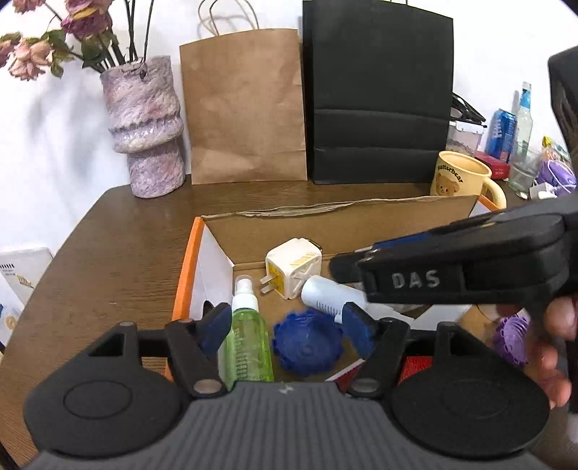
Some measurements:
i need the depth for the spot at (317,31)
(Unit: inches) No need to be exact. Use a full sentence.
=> The z-distance from the camera to the spot at (317,31) is 12 in.
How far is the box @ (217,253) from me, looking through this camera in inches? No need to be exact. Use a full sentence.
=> The range from the camera to the box @ (217,253) is 10 in.
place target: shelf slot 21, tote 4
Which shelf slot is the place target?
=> Slot 21
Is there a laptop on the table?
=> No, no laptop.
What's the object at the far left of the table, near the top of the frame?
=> It's a pinkish-grey vase holding dried-looking flowers.
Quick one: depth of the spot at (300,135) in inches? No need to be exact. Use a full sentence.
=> The image puts the spot at (300,135) at a depth of 17 in.
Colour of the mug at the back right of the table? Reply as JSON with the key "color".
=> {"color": "yellow"}
